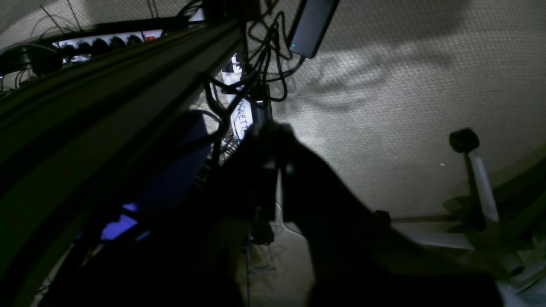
Range to the spot at pixel (509, 24) (mm)? Return JSON.
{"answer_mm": 447}

